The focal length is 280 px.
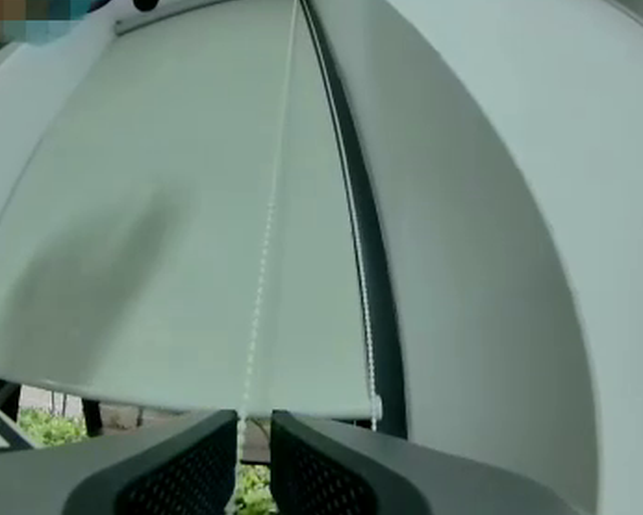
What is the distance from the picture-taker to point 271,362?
0.921ft

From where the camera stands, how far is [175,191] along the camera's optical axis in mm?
382

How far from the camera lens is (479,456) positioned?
136 millimetres

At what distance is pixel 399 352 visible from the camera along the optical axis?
0.294m

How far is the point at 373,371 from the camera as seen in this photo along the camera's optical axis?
0.925 ft

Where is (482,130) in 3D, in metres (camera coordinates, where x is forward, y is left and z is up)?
(0.133, -0.083, 0.064)

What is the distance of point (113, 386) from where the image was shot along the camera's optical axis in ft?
0.818

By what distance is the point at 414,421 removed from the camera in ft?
0.827

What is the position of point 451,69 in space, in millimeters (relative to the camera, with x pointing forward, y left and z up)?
(148, -79, 109)

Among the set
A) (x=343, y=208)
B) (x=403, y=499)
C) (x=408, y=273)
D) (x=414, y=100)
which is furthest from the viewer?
(x=343, y=208)

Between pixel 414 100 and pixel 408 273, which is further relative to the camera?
pixel 408 273

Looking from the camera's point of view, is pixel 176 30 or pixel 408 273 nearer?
pixel 408 273

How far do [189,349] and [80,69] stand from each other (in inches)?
38.80

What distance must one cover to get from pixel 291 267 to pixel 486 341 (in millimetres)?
228

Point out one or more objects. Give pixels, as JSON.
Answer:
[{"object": "chain", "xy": [264, 258]}]

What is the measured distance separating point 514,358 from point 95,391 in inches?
15.59

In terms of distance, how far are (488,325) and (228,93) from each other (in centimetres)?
56.9

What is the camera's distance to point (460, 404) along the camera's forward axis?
168 mm
